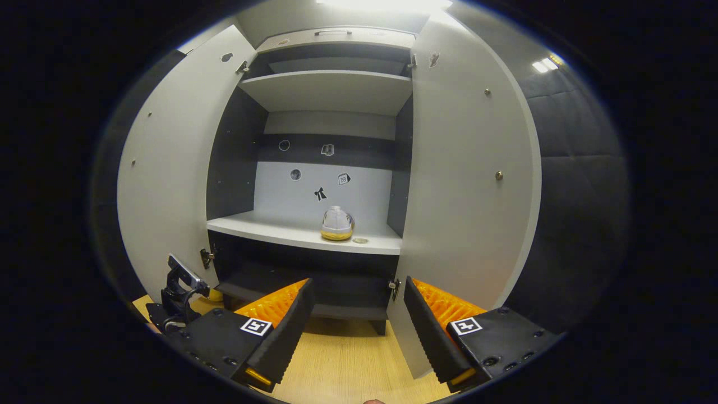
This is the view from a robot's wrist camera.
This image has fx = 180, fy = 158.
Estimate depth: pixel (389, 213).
0.58 metres

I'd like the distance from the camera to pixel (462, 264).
0.15 metres

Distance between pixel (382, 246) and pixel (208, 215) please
0.43 metres

